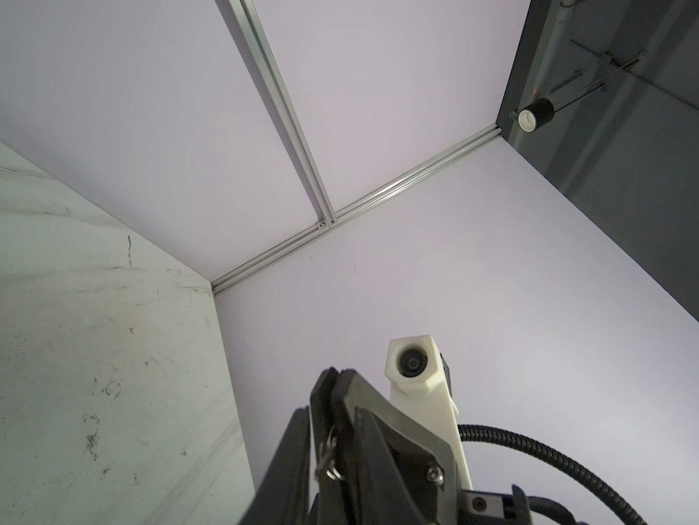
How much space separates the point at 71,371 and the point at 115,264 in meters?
0.204

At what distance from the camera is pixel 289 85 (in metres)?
0.522

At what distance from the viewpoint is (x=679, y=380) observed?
0.605 m

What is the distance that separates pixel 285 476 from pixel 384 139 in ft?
2.452

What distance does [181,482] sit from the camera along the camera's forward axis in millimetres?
428

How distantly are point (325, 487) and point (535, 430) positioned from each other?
26.88 inches

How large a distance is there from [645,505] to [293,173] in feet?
2.942

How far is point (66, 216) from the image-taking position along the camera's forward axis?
1.441 ft

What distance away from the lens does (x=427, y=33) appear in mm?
568

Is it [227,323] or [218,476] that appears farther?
[227,323]

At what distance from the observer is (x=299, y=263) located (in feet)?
2.810

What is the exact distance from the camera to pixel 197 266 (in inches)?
30.53

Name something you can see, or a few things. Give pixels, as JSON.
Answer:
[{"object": "metal key ring", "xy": [328, 456]}]

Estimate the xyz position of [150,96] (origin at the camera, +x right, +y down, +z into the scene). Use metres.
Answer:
(-0.314, -0.245, 0.447)

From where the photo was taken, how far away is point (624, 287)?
26.98 inches

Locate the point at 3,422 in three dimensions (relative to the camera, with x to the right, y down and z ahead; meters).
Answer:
(-0.328, 0.142, 0.265)

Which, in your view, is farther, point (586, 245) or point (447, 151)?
point (447, 151)

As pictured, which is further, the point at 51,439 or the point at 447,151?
the point at 447,151
